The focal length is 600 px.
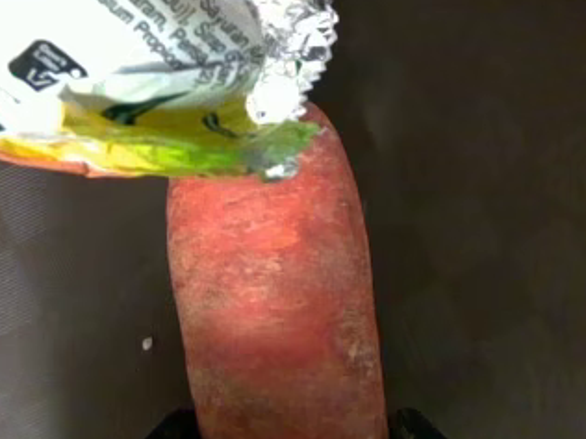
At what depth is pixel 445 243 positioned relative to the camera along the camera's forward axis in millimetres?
105

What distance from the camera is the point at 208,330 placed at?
7.7cm

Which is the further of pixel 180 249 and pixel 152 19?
pixel 180 249

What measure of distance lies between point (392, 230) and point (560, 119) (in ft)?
0.121

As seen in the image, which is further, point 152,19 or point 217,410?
point 217,410

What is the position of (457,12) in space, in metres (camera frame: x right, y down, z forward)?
(0.029, -0.037, 0.109)

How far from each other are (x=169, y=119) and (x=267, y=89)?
0.012 metres

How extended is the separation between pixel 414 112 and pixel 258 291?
49 mm

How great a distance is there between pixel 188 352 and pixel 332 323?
0.82 inches

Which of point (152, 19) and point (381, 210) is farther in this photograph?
point (381, 210)

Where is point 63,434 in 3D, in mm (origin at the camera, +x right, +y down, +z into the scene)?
(-38, 36, 99)

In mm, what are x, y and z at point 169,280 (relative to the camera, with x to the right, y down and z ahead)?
(-21, 10, 102)

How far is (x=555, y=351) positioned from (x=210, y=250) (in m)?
0.066

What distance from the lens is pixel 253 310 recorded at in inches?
2.96

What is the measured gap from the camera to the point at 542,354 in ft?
0.343

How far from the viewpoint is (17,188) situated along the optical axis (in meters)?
0.102

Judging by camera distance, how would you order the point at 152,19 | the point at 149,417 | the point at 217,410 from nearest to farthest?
1. the point at 152,19
2. the point at 217,410
3. the point at 149,417

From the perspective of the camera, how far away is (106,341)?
100 mm

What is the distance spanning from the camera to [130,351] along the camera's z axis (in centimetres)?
10.0

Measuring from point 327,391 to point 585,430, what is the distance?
56 mm

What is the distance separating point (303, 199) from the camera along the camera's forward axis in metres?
0.075

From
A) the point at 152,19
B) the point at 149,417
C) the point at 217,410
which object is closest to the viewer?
the point at 152,19

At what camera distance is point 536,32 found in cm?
10.9
